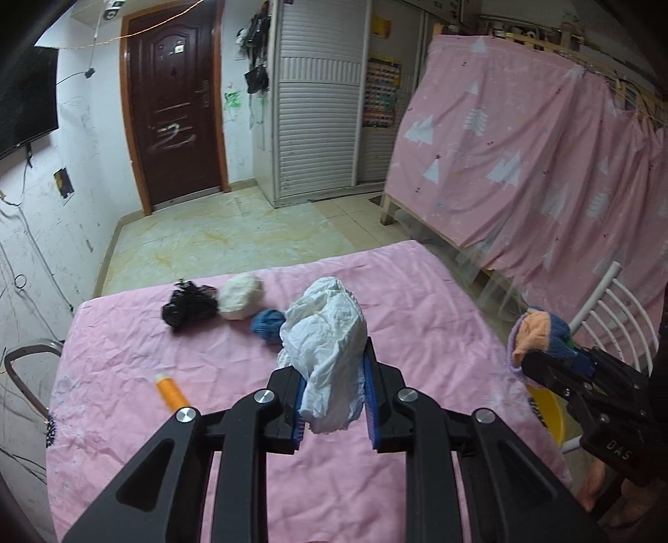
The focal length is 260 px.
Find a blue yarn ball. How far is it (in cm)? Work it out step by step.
Location: (267, 324)
Endpoints: (264, 341), (270, 308)
Span in the image = √((270 - 264)² + (341 - 308)²) = 34 px
Physical span ≈ 3.4 cm
Distance from the camera = focal length · physical span / span in the image = 260 · 3.4 / 34 = 26.0 cm
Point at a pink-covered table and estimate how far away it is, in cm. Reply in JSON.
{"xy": [375, 480], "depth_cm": 16.2}
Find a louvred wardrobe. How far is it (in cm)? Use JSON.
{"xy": [317, 96], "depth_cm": 150.5}
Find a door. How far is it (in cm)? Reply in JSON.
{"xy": [175, 100], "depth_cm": 142.5}
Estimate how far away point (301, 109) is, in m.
1.525
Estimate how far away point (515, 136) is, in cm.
89.5
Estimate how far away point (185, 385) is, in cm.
20.8
